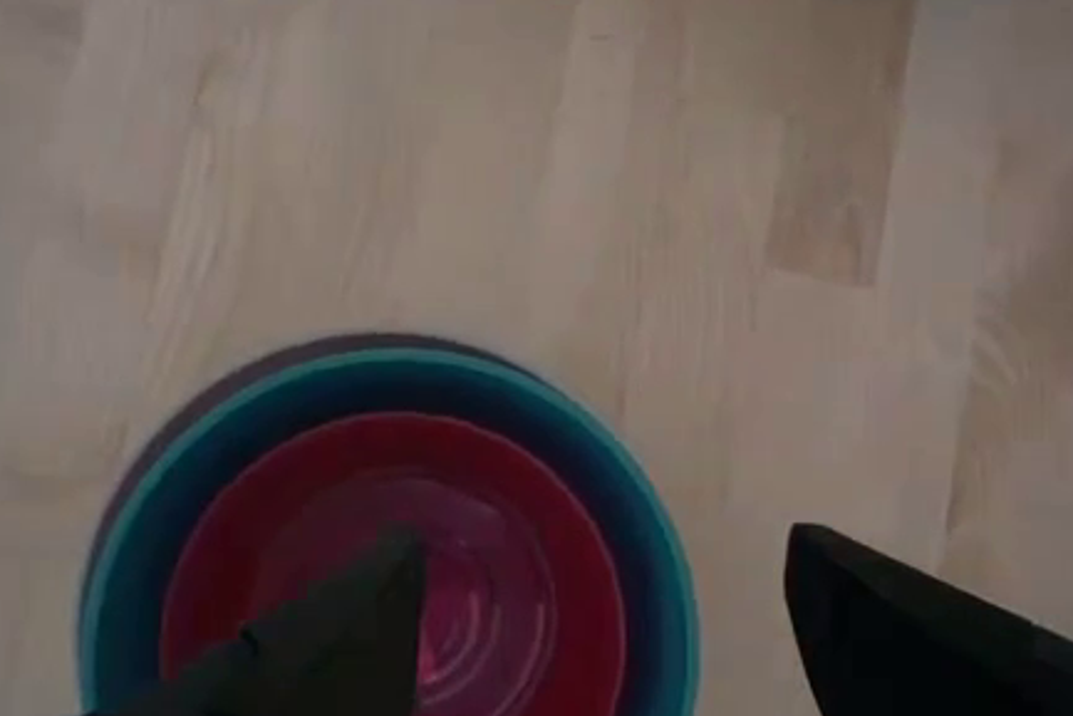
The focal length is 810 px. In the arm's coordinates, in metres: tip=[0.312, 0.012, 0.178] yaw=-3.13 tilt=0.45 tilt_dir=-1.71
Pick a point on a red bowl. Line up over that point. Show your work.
Red bowl: pixel (506, 615)
Where the gripper would land: (550, 528)
Gap right in the image ≈ -0.011 m
Gap up in the image ≈ -0.028 m
Image right, in the arm's axes = (cos(yaw), sin(yaw)) = (cos(-3.13), sin(-3.13)) = (-1.000, -0.012)
Image up, in the arm's axes = (-sin(yaw), cos(yaw)) = (0.012, -1.000)
Move = gap right * image right + gap up * image up = -0.011 * (-1.000, -0.012) + (-0.028) * (0.012, -1.000) = (0.011, 0.028) m
Goal = tip + move = (0.312, 0.012) + (0.011, 0.028) = (0.323, 0.040) m
Distance to move = sqrt(0.011^2 + 0.028^2) = 0.030 m
Lined up to begin with (within 0.02 m)? 0.030 >= 0.02, so no
